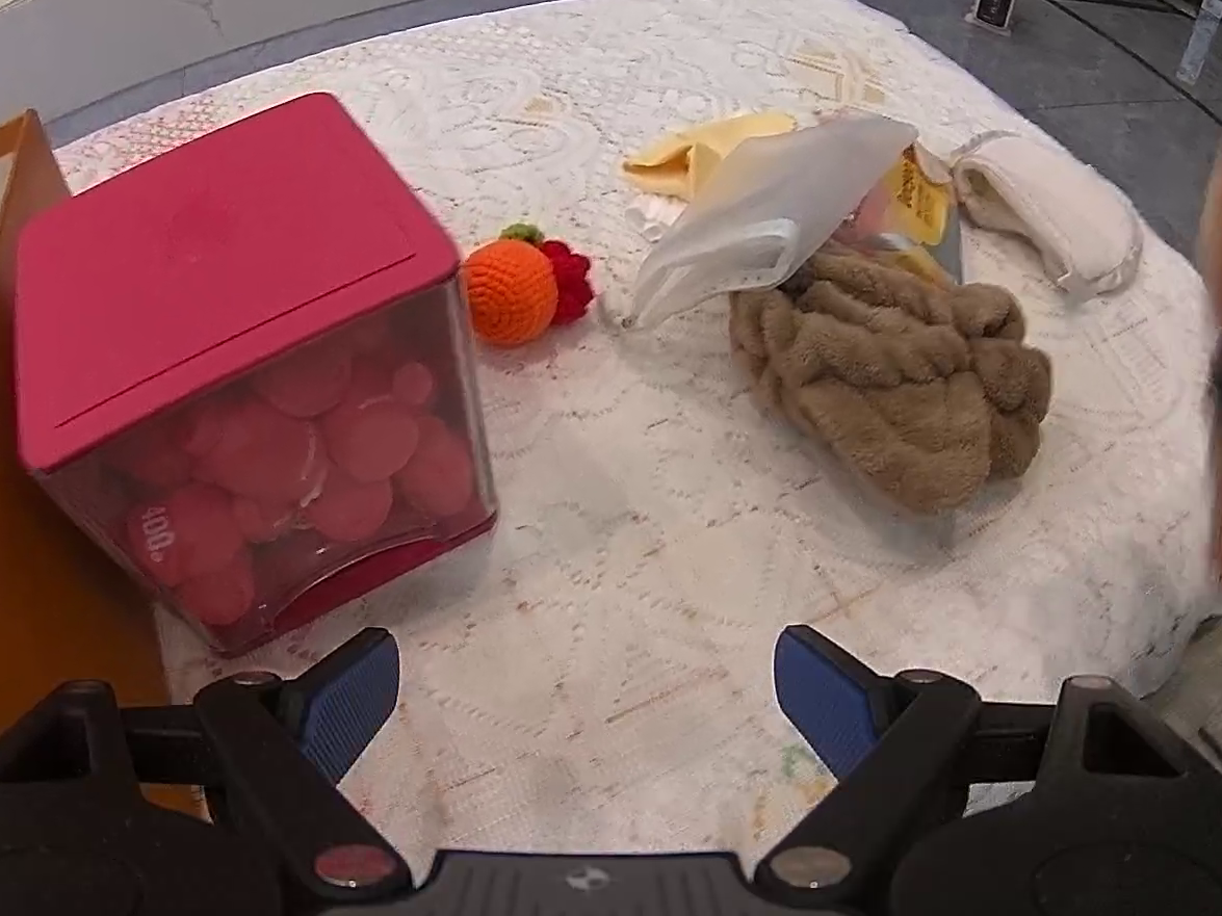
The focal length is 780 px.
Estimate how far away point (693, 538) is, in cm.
26.7
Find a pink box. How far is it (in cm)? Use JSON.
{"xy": [250, 392], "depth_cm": 17.0}
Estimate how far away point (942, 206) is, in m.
0.332
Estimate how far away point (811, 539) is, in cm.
26.6
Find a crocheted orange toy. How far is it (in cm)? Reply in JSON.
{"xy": [527, 284], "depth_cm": 29.4}
